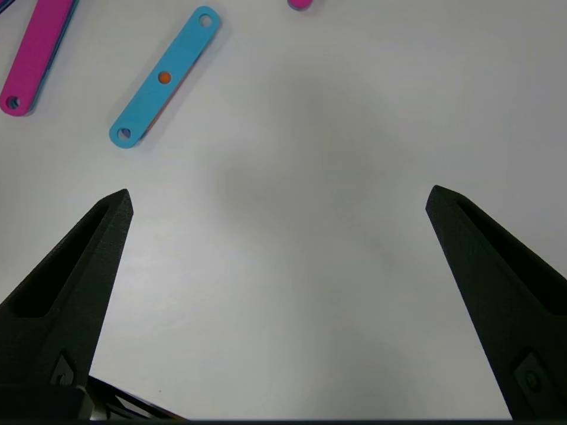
Relative to the camera, point <62, 163> sits at a depth of twenty-seven centimetres.
Relative to the camera, point <237, 254> sits at a depth of thirty centimetres.
Relative to the camera, point <11, 403> sits at a depth of six centimetres.
Relative to the camera, point <175, 234> sits at a depth of twenty-nine centimetres.
Relative to the camera, point <215, 161> sits at a depth of twenty-nine centimetres.
Relative to the camera, point <167, 235> sits at a depth of twenty-nine centimetres.
The direct distance between point <11, 403> and point <237, 254> works out to twenty-four centimetres.
Point <215, 161> lies at a distance from point <276, 324> of about fourteen centimetres.
